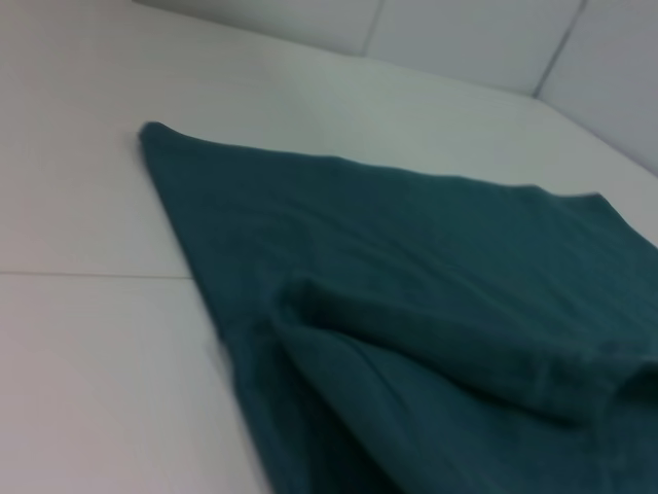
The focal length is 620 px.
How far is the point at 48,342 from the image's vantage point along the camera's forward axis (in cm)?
27.8

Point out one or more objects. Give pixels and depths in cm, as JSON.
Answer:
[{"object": "raised fold ridge", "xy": [453, 349], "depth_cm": 32.5}]

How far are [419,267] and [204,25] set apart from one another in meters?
0.525

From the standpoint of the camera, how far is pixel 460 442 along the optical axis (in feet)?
1.005

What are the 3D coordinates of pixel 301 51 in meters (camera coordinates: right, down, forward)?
(-0.028, -0.276, 0.870)

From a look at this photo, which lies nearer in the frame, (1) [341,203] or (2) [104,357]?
(2) [104,357]

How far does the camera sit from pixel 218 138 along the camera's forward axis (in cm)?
52.7

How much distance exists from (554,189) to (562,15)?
499mm

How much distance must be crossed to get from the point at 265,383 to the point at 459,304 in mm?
175

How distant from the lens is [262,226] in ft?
1.382

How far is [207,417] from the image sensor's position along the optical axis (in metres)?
0.271

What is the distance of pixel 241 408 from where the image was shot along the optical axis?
28.2 centimetres

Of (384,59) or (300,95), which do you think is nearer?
(300,95)

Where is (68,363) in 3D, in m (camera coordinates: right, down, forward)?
(-0.109, 0.048, 0.272)

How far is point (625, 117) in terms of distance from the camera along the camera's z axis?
1.003 meters

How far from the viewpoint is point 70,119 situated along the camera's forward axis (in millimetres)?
465

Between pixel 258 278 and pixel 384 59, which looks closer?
pixel 258 278

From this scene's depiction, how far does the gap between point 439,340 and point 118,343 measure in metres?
0.158
